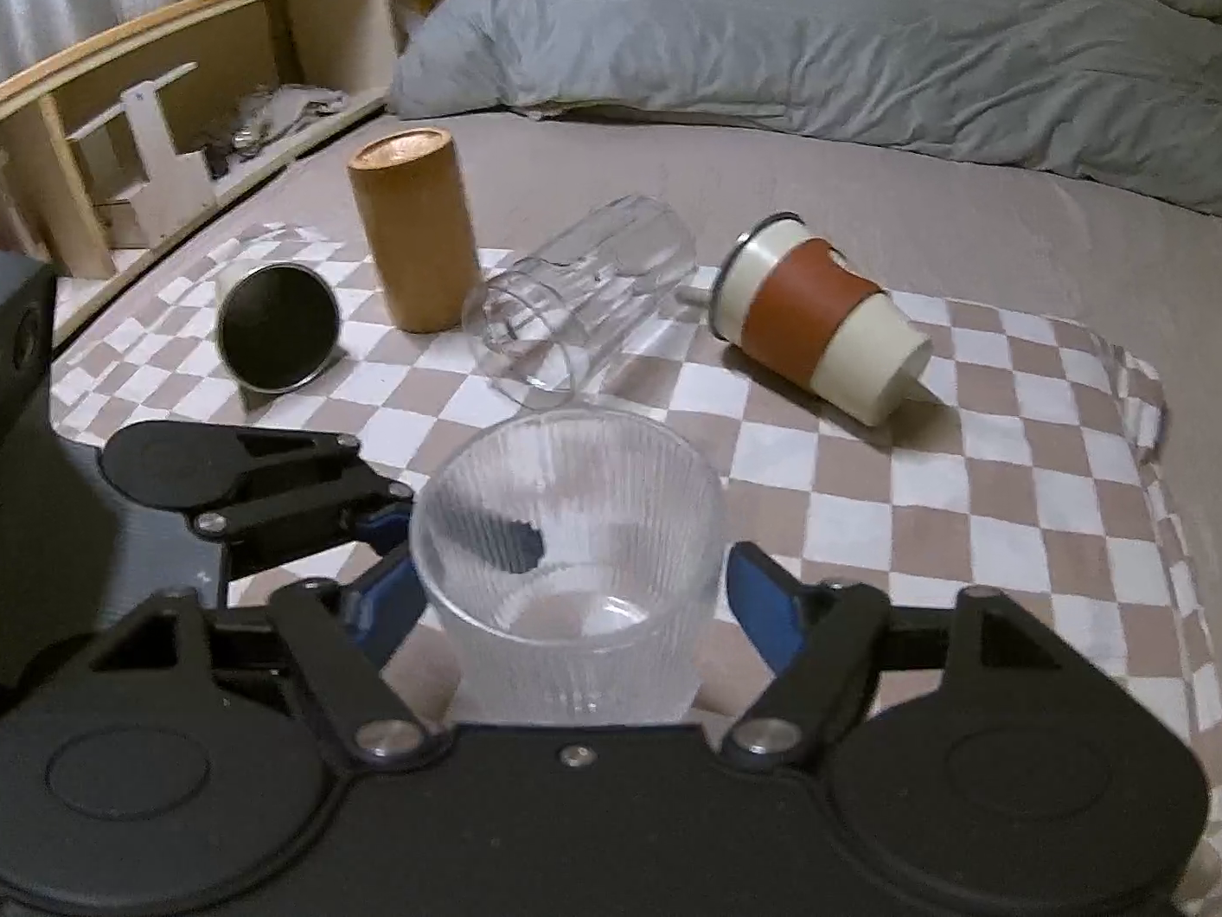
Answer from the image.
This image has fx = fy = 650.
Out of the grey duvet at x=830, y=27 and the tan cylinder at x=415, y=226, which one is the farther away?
the grey duvet
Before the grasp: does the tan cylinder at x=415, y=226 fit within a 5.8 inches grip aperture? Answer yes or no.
yes
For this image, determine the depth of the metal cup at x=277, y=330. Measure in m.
0.378 meters
